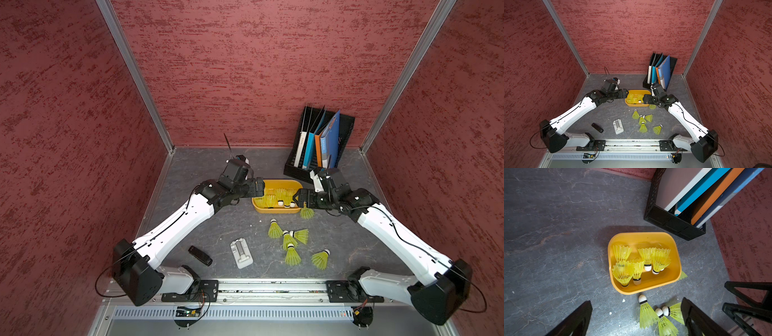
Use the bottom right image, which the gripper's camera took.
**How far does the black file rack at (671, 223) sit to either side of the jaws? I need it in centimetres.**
14 cm to the right

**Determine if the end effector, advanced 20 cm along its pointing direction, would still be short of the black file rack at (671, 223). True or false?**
true

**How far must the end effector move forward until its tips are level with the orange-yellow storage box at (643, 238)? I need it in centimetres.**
26 cm

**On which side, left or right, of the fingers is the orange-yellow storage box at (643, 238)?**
right

